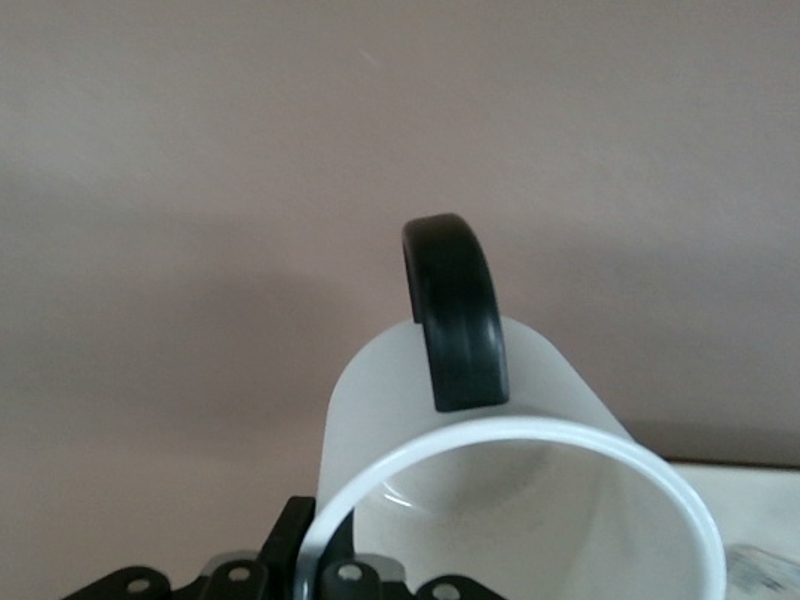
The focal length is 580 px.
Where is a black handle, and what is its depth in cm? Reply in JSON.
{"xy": [454, 309], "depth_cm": 12.0}
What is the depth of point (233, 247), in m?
0.32
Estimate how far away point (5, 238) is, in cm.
31.5
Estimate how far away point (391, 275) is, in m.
0.33
